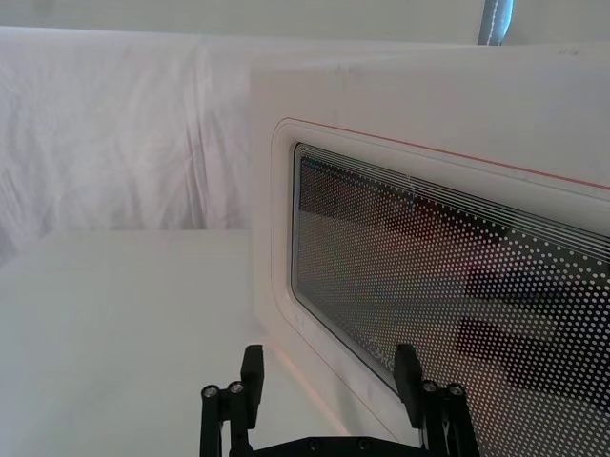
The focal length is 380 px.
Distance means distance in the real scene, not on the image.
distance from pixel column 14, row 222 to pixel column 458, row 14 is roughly thirty-nine inches
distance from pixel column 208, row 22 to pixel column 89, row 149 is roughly fourteen inches
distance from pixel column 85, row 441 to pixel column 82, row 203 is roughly twenty inches
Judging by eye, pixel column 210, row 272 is twenty inches from the camera.
